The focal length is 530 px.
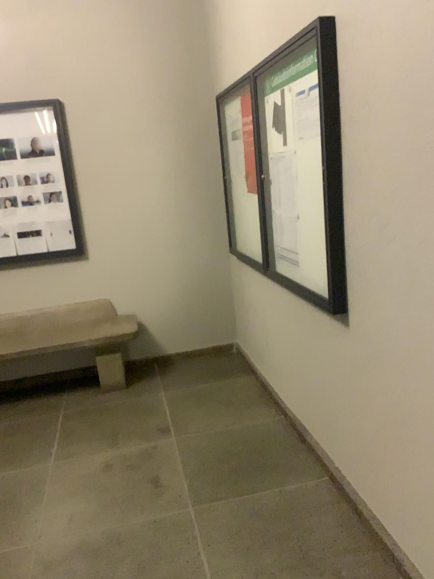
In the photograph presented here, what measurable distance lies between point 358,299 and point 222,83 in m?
2.16

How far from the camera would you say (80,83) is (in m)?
3.83

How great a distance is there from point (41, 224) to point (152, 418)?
1.70m

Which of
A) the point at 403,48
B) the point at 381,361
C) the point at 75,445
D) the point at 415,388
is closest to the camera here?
the point at 403,48

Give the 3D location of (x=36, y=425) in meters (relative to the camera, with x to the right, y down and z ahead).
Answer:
(-1.17, 0.88, 3.44)

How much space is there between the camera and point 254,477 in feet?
8.57

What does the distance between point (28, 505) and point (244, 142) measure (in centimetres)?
248

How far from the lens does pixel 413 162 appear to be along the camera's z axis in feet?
5.04

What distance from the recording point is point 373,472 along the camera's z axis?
83.0 inches

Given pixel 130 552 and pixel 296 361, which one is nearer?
pixel 130 552

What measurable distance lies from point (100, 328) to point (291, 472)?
6.12 ft

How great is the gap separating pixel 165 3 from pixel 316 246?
253 centimetres

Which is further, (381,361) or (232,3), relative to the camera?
(232,3)

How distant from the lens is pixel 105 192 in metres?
4.02

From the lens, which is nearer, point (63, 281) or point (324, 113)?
point (324, 113)

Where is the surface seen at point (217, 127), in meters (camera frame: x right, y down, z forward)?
(0.00, -1.18, 3.87)

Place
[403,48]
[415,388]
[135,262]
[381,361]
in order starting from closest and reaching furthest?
[403,48] < [415,388] < [381,361] < [135,262]

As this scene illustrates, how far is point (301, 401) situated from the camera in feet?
9.57

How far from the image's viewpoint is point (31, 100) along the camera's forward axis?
12.5 ft

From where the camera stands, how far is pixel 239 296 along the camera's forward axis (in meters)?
4.13

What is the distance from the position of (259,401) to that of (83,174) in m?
2.10

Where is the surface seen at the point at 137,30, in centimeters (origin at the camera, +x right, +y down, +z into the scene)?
(-58, -188, 383)

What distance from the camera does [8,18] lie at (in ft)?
12.0
